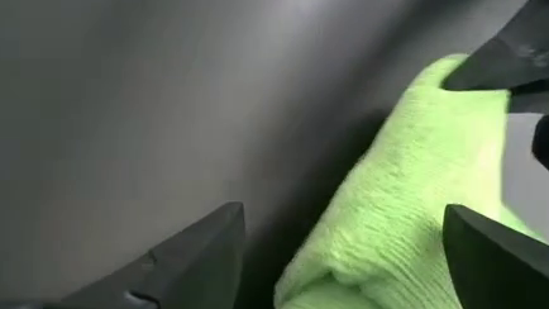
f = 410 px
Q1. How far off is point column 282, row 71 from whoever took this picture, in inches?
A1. 7.7 inches

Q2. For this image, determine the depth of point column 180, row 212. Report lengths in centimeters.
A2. 14.0 centimeters

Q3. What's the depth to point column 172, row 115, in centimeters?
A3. 15.5 centimeters

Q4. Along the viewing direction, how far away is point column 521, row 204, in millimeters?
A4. 261 millimeters

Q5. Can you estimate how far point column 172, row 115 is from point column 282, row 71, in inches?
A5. 2.5 inches

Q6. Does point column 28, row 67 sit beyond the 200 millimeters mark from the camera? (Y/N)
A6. N

